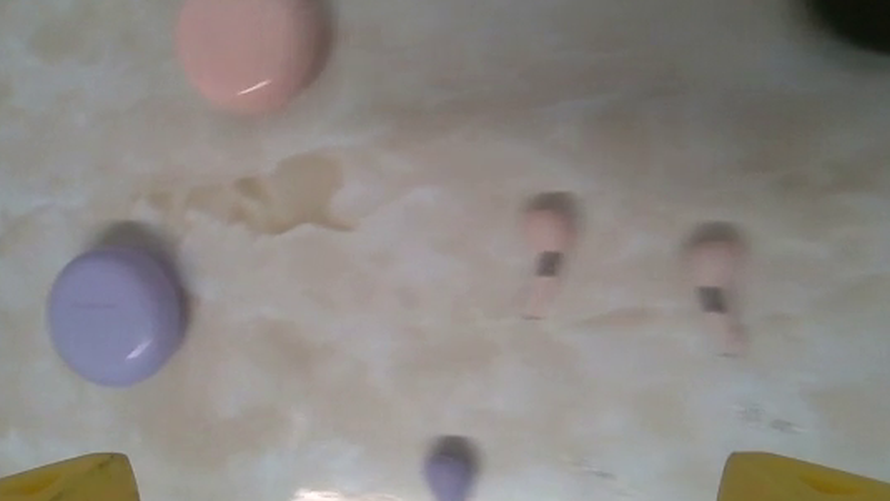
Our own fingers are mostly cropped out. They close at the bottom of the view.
* **TCP aim correction toward the round pink case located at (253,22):** 5.3 cm to the left / 4.4 cm up.
* **axial distance tip to the round pink case:** 14.4 cm.
